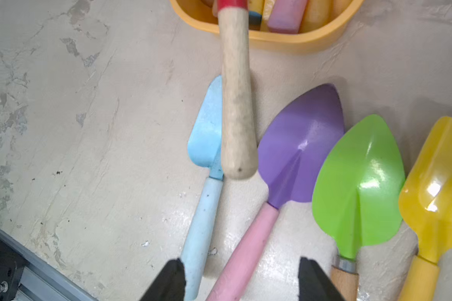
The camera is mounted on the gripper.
If the light blue shovel @ (204, 142) is going to bump into the purple shovel @ (304, 132) by moving sideways, it has to move which way in the picture, left or right? -> right
For a vector drawn from the green shovel @ (361, 178) to the light blue shovel @ (204, 142) in image coordinates, does its horizontal component point right or left? -> left
Should the camera pan right to bring the green shovel @ (361, 178) to the centre of the shot? -> yes
If the purple shovel @ (304, 132) were knocked straight sideways toward the farther of the photo's left and right edges, which edge would it head for, right or left? -> left
